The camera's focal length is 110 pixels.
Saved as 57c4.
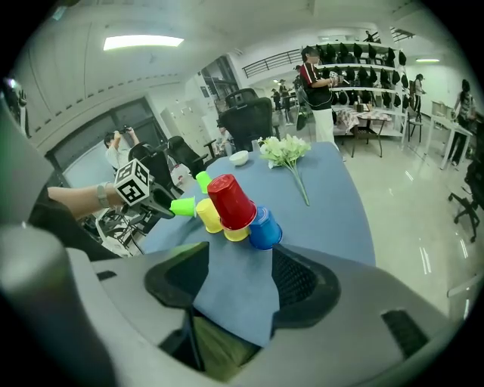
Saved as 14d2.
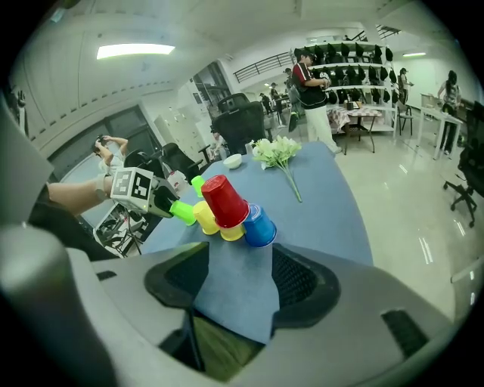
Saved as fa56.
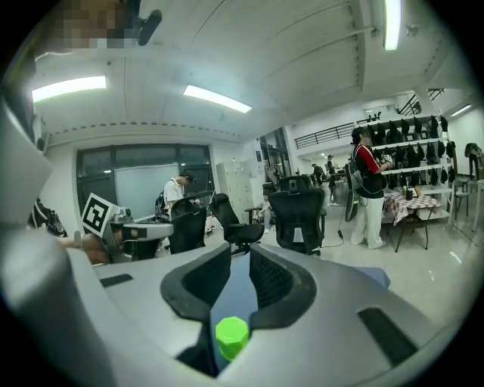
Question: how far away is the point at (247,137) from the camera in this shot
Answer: approximately 386.4cm

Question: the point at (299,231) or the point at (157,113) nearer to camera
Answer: the point at (299,231)

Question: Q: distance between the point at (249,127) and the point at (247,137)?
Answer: approximately 54.6cm

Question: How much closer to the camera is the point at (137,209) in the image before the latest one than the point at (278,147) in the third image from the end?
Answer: 21.8cm

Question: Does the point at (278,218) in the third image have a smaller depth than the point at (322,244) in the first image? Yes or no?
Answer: no

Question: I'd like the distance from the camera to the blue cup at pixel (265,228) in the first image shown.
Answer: approximately 19.4cm

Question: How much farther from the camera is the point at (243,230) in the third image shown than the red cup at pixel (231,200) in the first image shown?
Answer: 153.6cm

